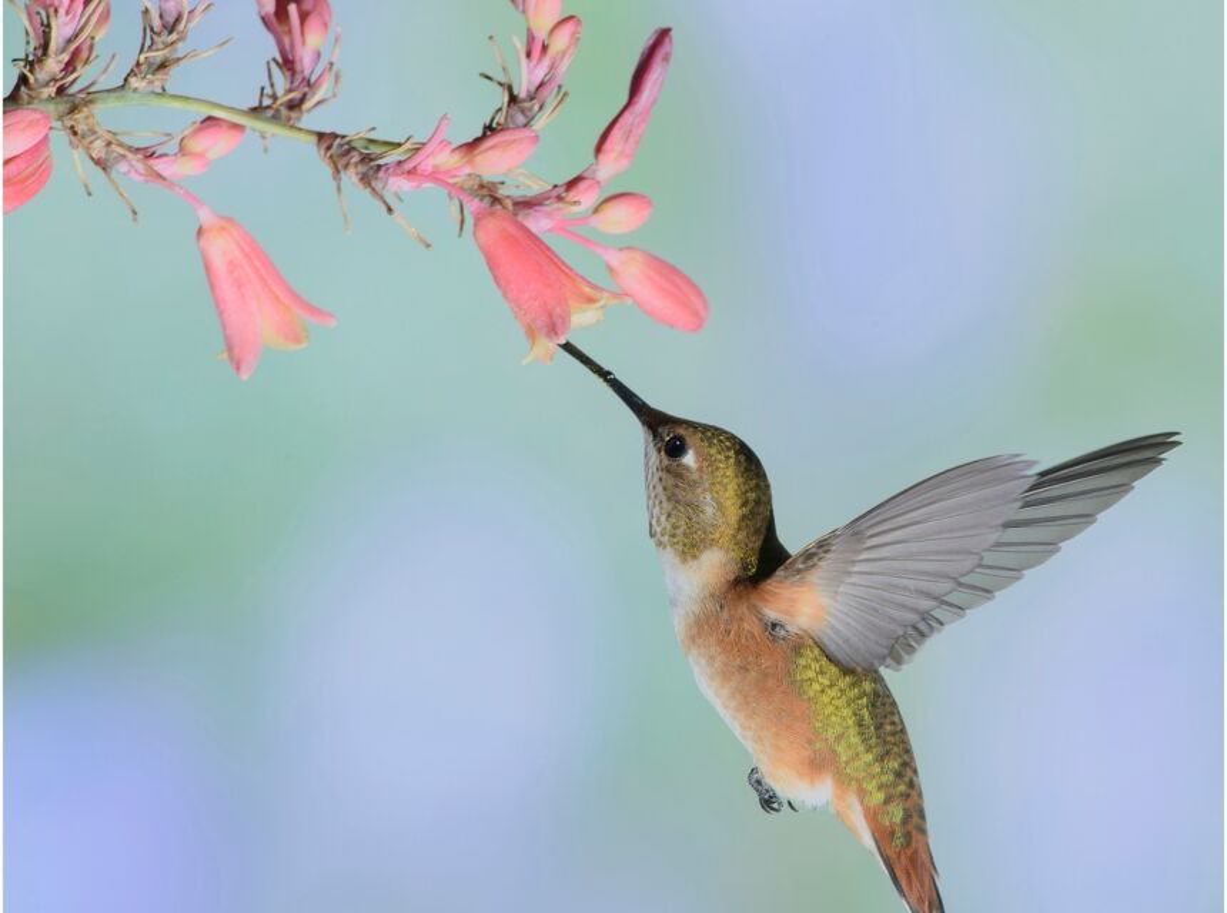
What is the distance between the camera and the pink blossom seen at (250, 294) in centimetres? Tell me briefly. 25.8 cm, roughly.
